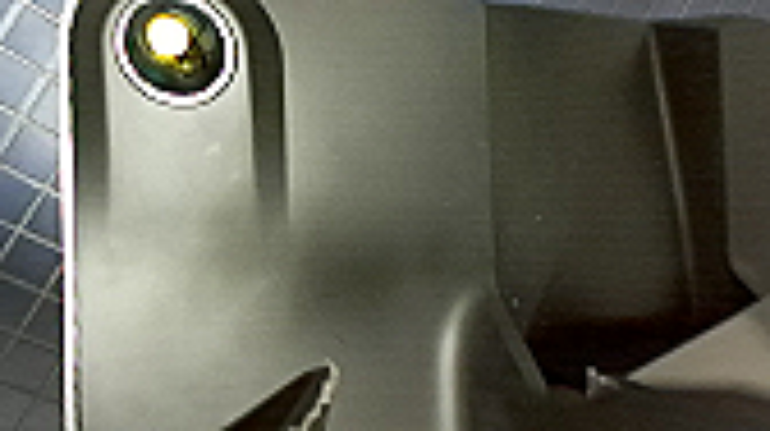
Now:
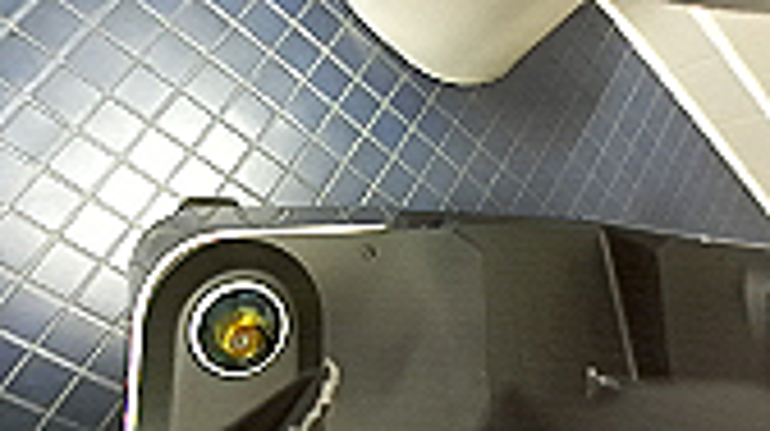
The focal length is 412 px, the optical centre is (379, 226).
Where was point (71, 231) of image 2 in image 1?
hidden
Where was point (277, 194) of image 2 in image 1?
hidden
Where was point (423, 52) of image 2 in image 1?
out of view
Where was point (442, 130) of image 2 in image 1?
out of view
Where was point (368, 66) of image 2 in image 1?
out of view
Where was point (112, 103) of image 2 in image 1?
out of view
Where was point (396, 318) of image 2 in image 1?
[373, 71]
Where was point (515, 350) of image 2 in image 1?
[528, 155]
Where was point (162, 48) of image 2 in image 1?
out of view
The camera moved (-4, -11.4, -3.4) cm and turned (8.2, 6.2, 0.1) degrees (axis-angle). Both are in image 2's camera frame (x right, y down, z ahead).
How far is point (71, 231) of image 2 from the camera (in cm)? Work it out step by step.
Match in image 1: hidden, so can't triangulate
Depth ≈ 45.3 cm
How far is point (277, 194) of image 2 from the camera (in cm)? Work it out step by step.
Match in image 1: hidden, so can't triangulate
Depth ≈ 53.4 cm
